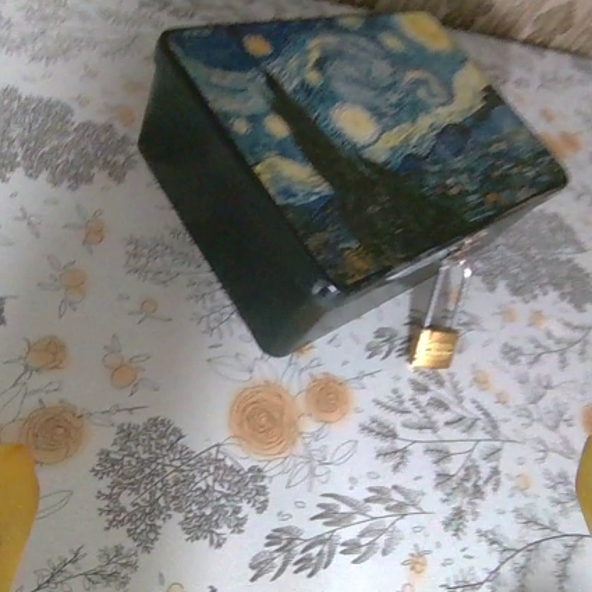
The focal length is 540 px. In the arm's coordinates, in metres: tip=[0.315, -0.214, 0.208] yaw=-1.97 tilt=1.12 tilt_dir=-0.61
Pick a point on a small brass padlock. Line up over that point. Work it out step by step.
Small brass padlock: at (436, 344)
Spot straight below the gripper: (132, 581)
Error right in the picture ≈ 0.162 m
Error up in the picture ≈ 0.135 m
Picture right, in the arm's axes = (cos(yaw), sin(yaw)) = (cos(-1.97), sin(-1.97)) = (-0.389, -0.921)
Picture up, in the arm's axes = (-sin(yaw), cos(yaw)) = (0.921, -0.389)
Move = error right * picture right + error up * picture up = 0.162 * (-0.389, -0.921) + 0.135 * (0.921, -0.389) = (0.061, -0.202) m
Goal = tip + move = (0.315, -0.214) + (0.061, -0.202) = (0.376, -0.416) m
Distance to move = sqrt(0.061^2 + (-0.202)^2) = 0.211 m
Lined up to begin with (within 0.02 m)? 0.211 >= 0.02, so no
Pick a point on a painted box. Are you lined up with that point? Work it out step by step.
Painted box: at (347, 163)
Spot straight below the gripper: (132, 581)
Error right in the picture ≈ 0.068 m
Error up in the picture ≈ 0.192 m
Picture right, in the arm's axes = (cos(yaw), sin(yaw)) = (cos(-1.97), sin(-1.97)) = (-0.389, -0.921)
Picture up, in the arm's axes = (-sin(yaw), cos(yaw)) = (0.921, -0.389)
Move = error right * picture right + error up * picture up = 0.068 * (-0.389, -0.921) + 0.192 * (0.921, -0.389) = (0.150, -0.137) m
Goal = tip + move = (0.315, -0.214) + (0.150, -0.137) = (0.465, -0.351) m
Distance to move = sqrt(0.150^2 + (-0.137)^2) = 0.203 m
Lined up (within 0.02 m)? 0.203 >= 0.02, so no
